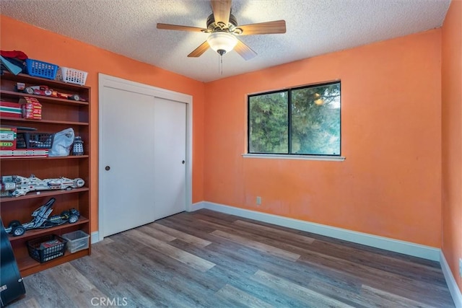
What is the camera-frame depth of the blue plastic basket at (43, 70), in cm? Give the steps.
Opposite edges: (25, 66), (57, 72)
True size parallel to the image plane ≈ 31.1 cm
Size in the image = √((57 - 25)² + (72 - 66)²) = 33 px
Focal length ≈ 220 px
Depth = focal length × true size / size in the image = 220 × 31.1 / 33 = 207.3 cm
